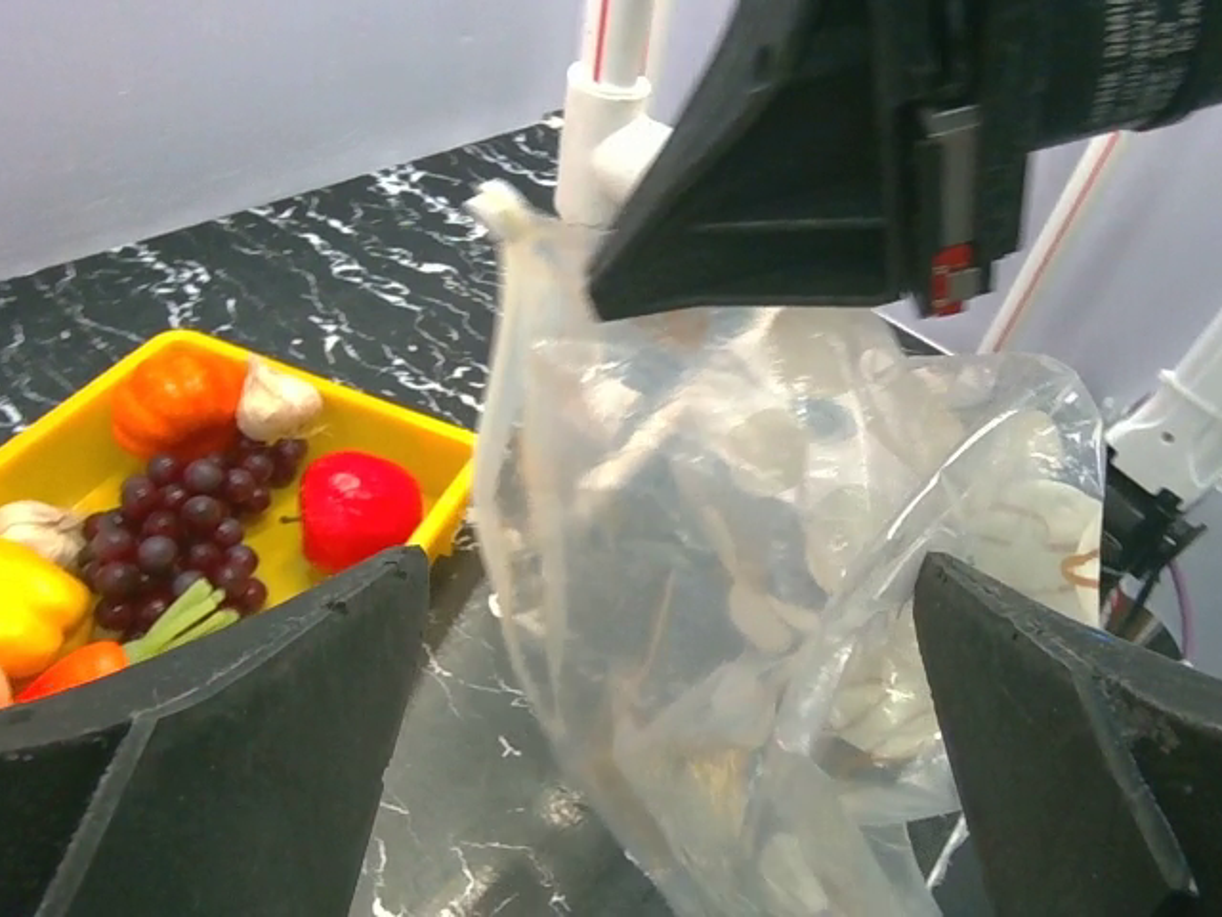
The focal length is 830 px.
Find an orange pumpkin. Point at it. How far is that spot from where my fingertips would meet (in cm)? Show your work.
Where the fingertips would meet: at (667, 565), depth ≈ 14.9 cm
Orange pumpkin: at (180, 390), depth ≈ 50.5 cm
Forward = object depth - fingertip depth = 50.5 - 14.9 = 35.6 cm
Right of the fingertips ≈ -30.6 cm
Down from the fingertips ≈ -6.4 cm
Straight-line distance = √(forward² + right² + down²) = √(35.6² + (-30.6)² + (-6.4)²) = 47.4 cm
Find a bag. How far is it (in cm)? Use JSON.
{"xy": [737, 463], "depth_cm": 21.5}
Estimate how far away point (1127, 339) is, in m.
0.797
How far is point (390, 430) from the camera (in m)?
0.554
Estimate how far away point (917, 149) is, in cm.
16.7
